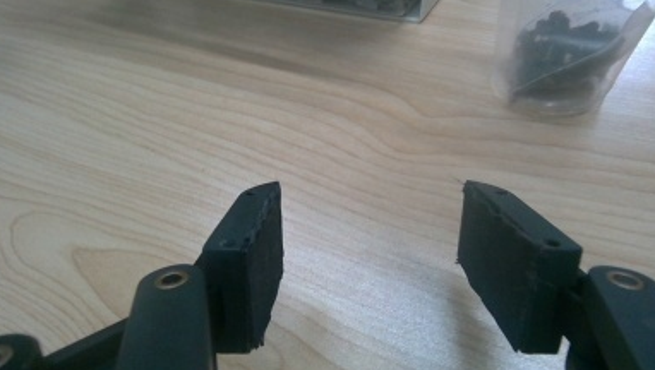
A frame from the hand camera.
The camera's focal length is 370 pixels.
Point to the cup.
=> (570, 52)
